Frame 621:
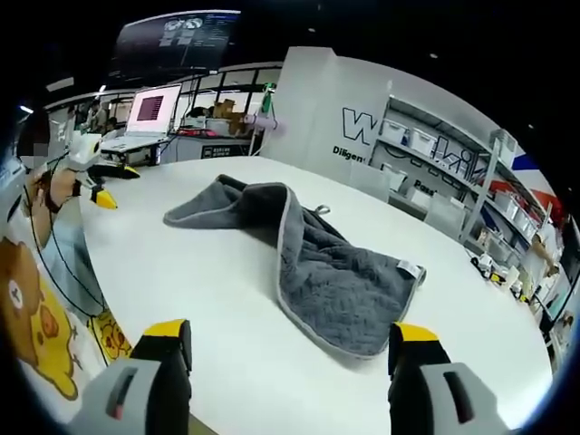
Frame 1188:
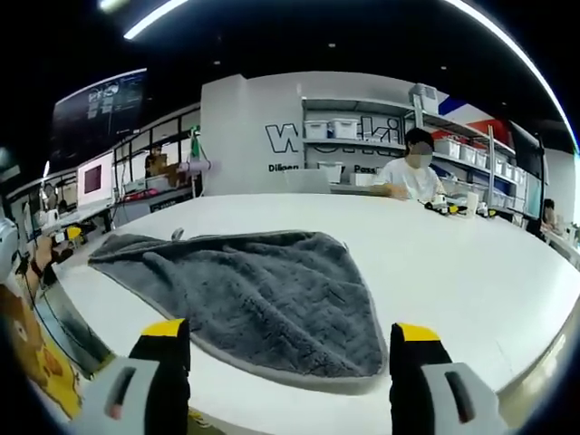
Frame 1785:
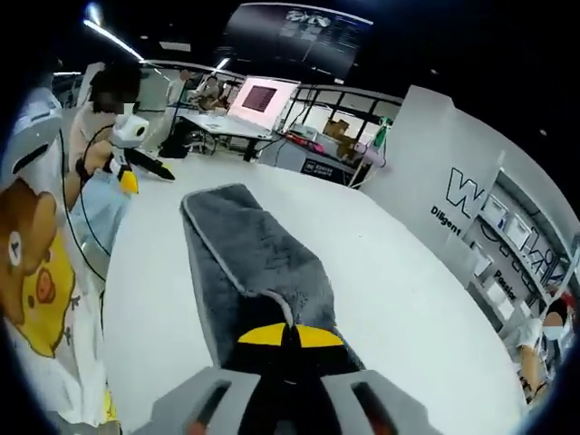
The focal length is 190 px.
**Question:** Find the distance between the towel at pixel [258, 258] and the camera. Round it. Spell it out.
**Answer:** Twenty-seven centimetres.

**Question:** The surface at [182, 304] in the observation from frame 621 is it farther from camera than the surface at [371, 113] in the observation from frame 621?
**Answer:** No.

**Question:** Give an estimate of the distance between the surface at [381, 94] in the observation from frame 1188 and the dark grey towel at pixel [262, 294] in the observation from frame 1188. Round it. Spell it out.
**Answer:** Three hundred twenty-two centimetres.

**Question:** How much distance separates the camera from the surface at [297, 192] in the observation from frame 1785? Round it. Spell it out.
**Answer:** Sixty-five centimetres.

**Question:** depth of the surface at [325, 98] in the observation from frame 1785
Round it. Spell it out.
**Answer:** Four hundred eight centimetres.

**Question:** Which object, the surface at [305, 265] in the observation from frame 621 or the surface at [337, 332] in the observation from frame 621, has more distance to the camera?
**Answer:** The surface at [305, 265] in the observation from frame 621.

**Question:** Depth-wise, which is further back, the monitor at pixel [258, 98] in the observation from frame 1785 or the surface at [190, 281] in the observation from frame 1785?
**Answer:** The monitor at pixel [258, 98] in the observation from frame 1785.

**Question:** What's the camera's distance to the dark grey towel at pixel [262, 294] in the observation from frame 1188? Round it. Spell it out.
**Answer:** Twenty-four centimetres.

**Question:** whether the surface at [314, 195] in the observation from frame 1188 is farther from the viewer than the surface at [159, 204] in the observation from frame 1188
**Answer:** No.

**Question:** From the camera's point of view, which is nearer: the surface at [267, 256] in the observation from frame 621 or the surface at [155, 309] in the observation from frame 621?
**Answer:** The surface at [155, 309] in the observation from frame 621.

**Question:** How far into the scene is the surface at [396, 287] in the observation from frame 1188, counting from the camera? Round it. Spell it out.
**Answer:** Twenty-six centimetres.

